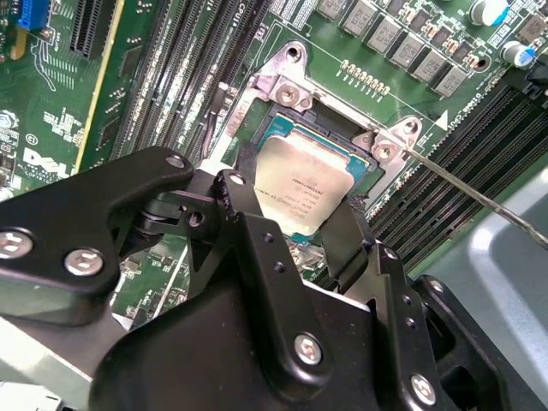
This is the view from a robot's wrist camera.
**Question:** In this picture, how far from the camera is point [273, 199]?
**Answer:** roughly 15.1 centimetres

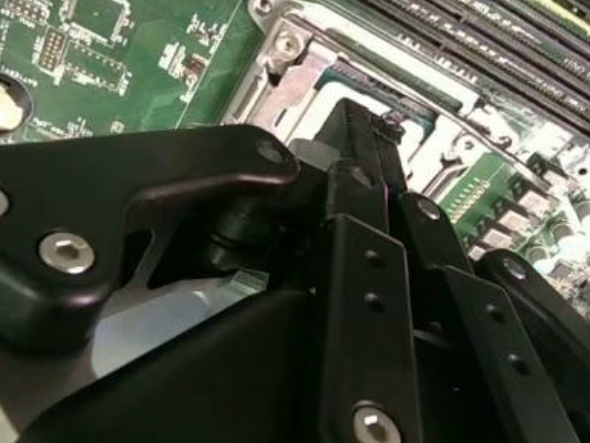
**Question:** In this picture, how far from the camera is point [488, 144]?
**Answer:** roughly 20.5 centimetres

